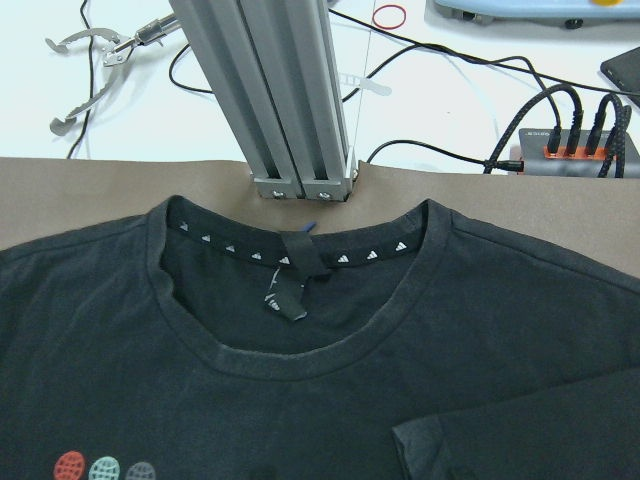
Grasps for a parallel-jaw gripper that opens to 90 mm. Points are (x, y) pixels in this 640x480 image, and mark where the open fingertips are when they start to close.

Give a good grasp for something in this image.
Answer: [[268, 266], [342, 247]]

